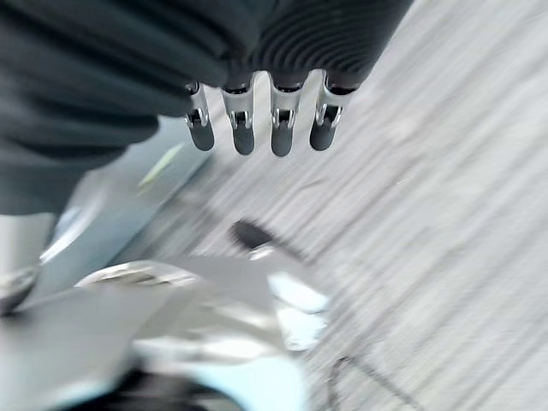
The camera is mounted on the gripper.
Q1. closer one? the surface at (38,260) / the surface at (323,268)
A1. The closer one is the surface at (38,260).

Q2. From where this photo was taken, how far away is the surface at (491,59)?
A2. It's roughly 21.8 inches from the lens.

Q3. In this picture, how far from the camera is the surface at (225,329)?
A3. The depth is 5.8 inches.

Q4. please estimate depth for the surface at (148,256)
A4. It's about 23.1 inches away.

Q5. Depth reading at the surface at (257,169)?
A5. I'd say 23.0 inches.

